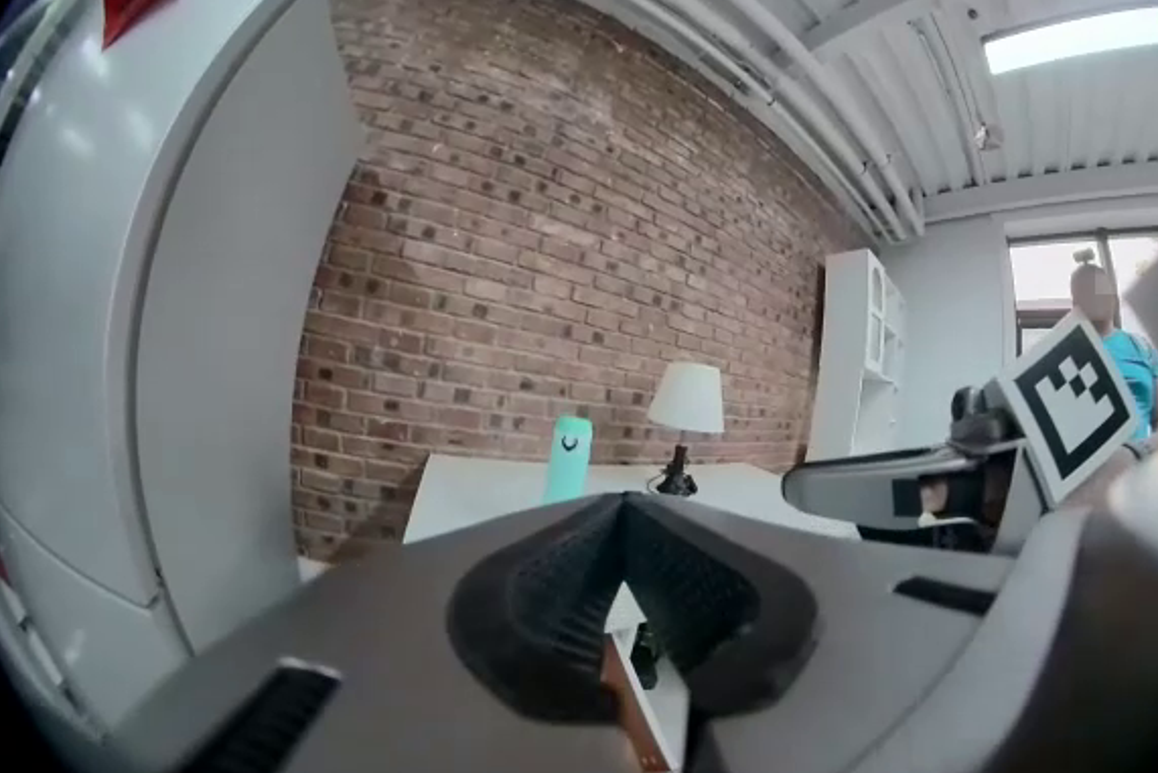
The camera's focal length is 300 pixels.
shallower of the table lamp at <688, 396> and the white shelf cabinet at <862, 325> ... The table lamp
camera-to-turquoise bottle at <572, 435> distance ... 0.437 metres
